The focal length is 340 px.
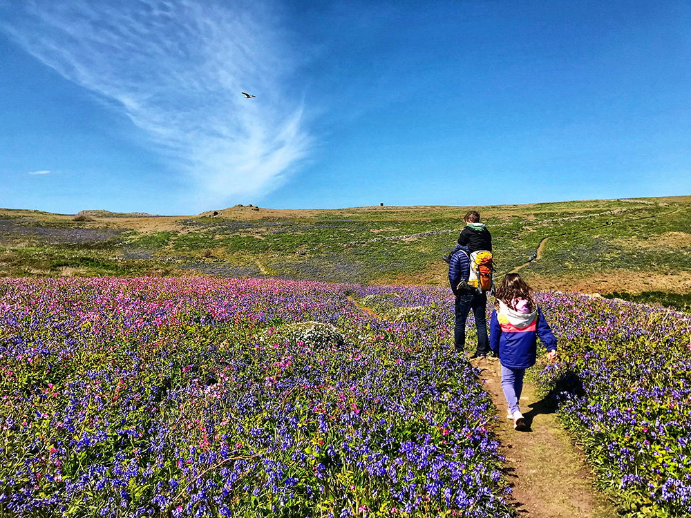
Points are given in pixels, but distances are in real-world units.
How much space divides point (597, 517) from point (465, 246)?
5.03 meters

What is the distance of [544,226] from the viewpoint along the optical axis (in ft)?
168

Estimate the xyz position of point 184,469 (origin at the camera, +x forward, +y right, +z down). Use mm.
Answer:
(3320, -1566, 2042)

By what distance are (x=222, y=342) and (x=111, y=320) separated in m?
2.71

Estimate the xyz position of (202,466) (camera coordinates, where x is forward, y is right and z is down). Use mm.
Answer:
(3457, -1442, 2098)

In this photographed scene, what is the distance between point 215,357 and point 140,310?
3.57 meters

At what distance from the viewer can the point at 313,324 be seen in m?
8.09

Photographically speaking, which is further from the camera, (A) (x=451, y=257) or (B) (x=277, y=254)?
(B) (x=277, y=254)

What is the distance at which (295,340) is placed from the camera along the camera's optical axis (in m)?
7.26

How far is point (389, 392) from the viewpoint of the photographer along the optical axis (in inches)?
202

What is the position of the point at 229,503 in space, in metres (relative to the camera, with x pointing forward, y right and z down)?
(3.18, -1.07, 2.27)

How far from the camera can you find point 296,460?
372 centimetres

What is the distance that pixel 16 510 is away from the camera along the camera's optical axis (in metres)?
2.90

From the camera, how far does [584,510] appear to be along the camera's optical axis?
12.1 feet

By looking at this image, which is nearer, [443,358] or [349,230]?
[443,358]

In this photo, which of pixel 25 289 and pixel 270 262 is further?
pixel 270 262

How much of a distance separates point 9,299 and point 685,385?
45.9 ft

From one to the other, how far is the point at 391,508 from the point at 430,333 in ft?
17.8

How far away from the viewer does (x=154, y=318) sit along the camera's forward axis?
317 inches

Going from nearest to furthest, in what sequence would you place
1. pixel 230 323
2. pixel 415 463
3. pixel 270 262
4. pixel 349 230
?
1. pixel 415 463
2. pixel 230 323
3. pixel 270 262
4. pixel 349 230

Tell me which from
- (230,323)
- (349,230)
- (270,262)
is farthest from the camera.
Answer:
(349,230)

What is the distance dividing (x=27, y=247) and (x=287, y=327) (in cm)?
4258

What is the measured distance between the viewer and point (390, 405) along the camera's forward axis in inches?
188
